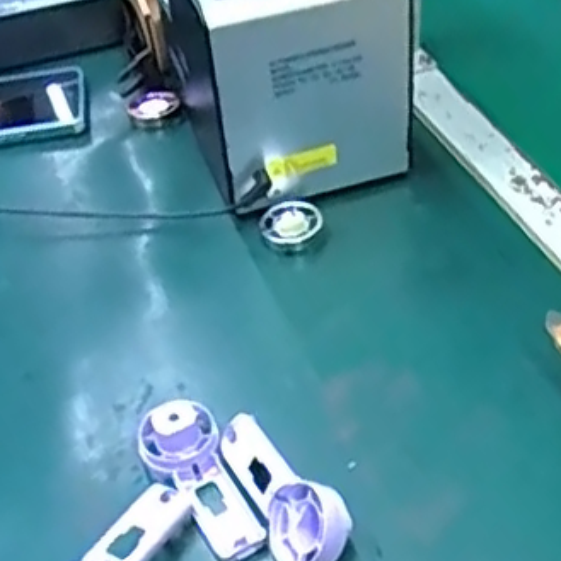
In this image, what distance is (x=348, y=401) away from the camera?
0.54 meters

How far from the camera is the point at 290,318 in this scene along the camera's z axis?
59.6 cm

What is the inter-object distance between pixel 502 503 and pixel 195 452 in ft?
0.51

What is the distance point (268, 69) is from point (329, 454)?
234 millimetres

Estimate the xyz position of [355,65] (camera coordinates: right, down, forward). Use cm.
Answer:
(4.7, -13.3, 60.4)

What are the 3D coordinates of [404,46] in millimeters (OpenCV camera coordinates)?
(78, -146, 609)

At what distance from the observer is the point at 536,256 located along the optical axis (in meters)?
0.60

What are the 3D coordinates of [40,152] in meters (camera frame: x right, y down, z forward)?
(-0.177, -0.094, 0.727)

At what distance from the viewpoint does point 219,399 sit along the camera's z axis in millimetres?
548

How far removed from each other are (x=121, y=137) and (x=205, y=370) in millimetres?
245

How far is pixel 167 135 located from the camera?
2.413ft

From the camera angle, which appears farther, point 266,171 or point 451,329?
point 266,171

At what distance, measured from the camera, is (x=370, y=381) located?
21.70 inches

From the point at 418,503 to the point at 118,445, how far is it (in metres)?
0.16

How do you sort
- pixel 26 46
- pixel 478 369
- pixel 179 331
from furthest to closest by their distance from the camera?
pixel 26 46
pixel 179 331
pixel 478 369

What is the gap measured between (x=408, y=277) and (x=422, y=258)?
1.9 cm

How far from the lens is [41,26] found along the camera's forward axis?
809 millimetres

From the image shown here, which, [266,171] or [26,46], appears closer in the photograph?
[266,171]

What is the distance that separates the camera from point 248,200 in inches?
25.03

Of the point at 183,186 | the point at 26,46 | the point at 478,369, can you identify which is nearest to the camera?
the point at 478,369

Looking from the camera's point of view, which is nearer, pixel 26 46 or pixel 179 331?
pixel 179 331

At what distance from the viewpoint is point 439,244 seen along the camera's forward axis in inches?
24.48

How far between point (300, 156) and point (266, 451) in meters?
0.23
